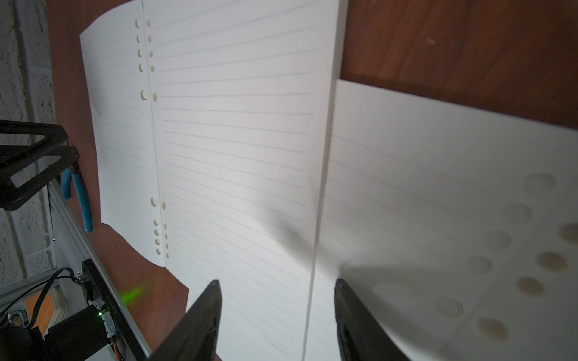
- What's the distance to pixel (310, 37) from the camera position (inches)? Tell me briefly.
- About 3.4 in.
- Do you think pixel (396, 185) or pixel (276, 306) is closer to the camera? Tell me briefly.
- Should be pixel (396, 185).
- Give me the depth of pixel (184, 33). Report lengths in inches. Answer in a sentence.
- It's about 4.9 in away.
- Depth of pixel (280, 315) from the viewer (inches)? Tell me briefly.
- Close to 5.1 in.
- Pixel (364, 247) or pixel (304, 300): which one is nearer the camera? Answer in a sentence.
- That's pixel (364, 247).
